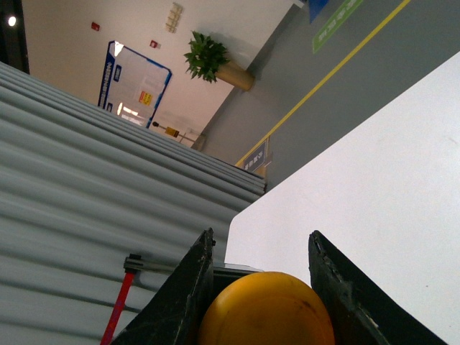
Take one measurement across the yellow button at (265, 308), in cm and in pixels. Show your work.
Physical span ~ 3.1 cm
Endpoints: (208, 308), (325, 308)
Apparent span = 325 - 208 = 117 px
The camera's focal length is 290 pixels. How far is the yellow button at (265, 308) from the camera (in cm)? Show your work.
Depth = focal length * physical span / apparent span = 290 * 3.1 / 117 = 7.7 cm
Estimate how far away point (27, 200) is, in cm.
152.2
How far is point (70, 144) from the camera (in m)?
1.75
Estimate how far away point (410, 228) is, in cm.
35.0
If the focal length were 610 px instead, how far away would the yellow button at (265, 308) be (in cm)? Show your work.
Depth = focal length * physical span / apparent span = 610 * 3.1 / 117 = 16.2 cm
